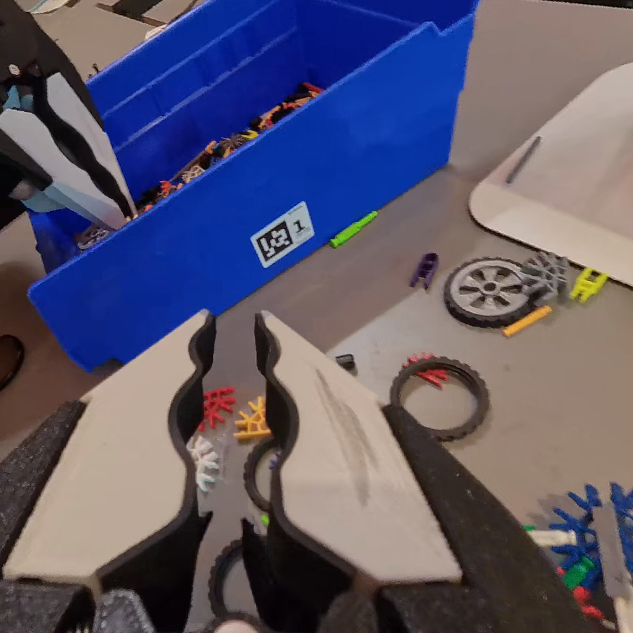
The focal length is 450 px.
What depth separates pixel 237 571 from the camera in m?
0.202

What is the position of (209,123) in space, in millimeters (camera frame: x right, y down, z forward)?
(-101, -173, 416)

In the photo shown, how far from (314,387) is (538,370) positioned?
17.4cm

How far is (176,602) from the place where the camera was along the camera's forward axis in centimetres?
19.5

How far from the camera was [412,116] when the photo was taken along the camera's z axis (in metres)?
0.292

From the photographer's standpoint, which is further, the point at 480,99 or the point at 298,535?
the point at 480,99

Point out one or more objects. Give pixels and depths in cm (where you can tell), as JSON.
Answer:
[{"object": "deep blue plastic bin", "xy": [340, 178], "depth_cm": 28.9}, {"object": "black rubber tyre ring", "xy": [439, 397]}]

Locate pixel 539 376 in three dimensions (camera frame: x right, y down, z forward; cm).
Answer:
(10.4, 3.1, 23.6)

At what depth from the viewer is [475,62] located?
0.411m

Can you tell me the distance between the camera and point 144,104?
1.244 ft

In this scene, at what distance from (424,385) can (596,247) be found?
117 millimetres

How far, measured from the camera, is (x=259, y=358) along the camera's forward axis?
0.448 ft

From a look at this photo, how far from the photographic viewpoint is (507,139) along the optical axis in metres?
0.345

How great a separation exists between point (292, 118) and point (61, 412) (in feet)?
0.651

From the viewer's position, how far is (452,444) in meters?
0.223

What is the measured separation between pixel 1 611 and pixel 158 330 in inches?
9.51
